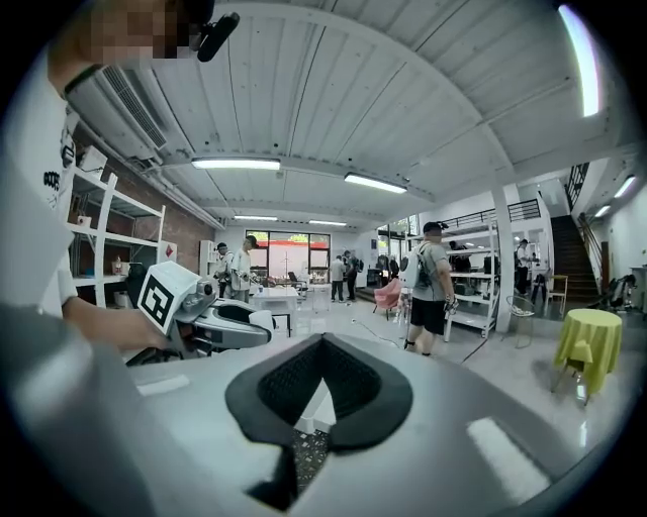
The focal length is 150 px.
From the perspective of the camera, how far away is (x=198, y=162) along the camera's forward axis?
137.8 centimetres

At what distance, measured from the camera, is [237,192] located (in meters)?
3.070

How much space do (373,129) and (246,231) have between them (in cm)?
430.6

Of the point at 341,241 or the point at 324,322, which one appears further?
the point at 341,241

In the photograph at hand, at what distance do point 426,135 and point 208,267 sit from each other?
5519 millimetres

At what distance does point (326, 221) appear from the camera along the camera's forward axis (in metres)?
4.390

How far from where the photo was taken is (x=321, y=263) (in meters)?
4.755

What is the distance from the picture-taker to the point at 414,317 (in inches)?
63.44

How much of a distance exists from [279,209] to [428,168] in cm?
339.4

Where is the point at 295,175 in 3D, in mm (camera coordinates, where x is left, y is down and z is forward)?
(531, -1530, 2581)

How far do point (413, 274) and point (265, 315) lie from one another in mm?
1615

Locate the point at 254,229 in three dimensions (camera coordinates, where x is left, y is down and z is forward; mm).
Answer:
(2139, -866, 4361)

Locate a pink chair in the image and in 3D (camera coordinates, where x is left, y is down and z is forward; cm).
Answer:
[389,294], at (-141.1, 78.7, 311.0)

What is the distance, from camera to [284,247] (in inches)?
178.74

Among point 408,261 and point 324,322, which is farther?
point 324,322

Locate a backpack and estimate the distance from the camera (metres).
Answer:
(412,269), 1.479 metres

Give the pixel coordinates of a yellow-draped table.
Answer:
(591, 343)

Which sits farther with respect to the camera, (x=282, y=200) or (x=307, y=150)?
(x=282, y=200)

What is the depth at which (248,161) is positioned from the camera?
157.6cm

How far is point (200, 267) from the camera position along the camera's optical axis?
142.02 inches
